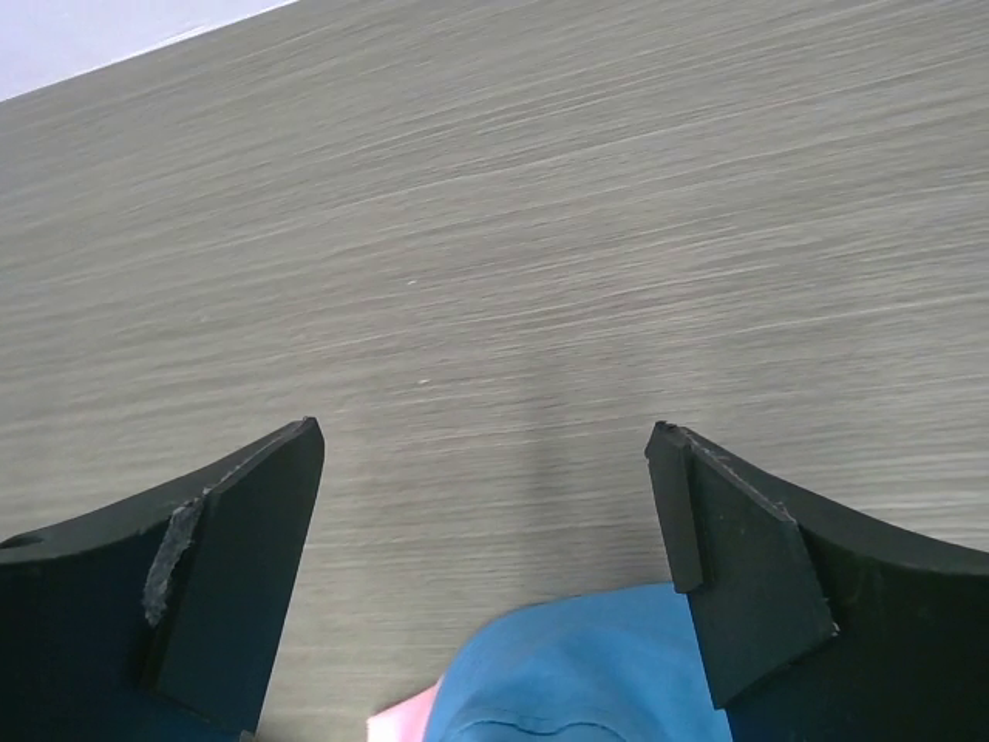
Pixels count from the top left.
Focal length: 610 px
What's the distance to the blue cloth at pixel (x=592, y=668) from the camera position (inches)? 7.4 in.
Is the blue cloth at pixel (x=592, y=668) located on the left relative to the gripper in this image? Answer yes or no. No.
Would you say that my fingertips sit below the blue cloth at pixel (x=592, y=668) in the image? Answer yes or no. No.
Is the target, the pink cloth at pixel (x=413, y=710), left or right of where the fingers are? Left.
